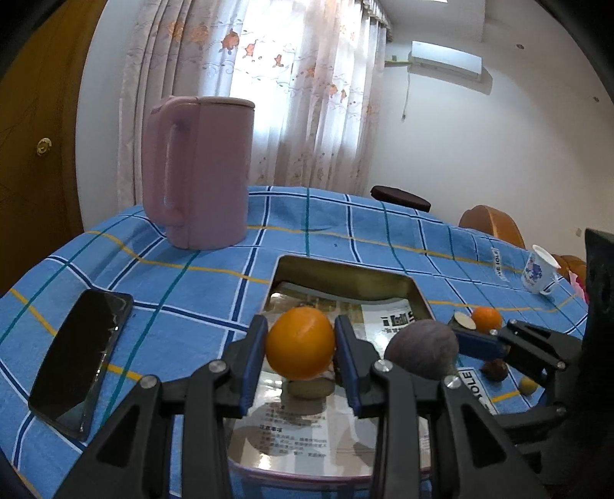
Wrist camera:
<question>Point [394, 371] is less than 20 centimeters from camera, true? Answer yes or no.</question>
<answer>yes</answer>
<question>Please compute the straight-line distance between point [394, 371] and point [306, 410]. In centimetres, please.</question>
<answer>9.9</answer>
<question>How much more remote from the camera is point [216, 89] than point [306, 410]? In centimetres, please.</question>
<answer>59.8</answer>
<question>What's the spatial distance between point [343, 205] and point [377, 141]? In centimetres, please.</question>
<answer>233.9</answer>
